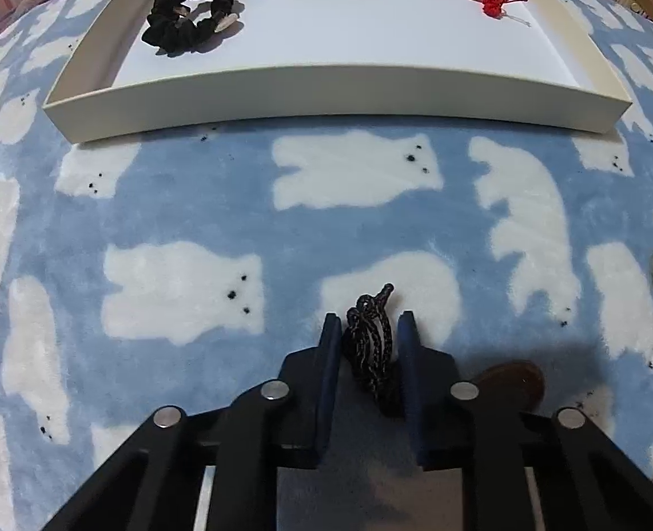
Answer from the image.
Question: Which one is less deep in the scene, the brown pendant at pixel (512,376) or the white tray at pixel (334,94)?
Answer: brown pendant

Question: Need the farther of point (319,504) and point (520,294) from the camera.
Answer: point (520,294)

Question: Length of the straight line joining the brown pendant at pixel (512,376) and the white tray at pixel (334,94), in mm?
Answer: 139

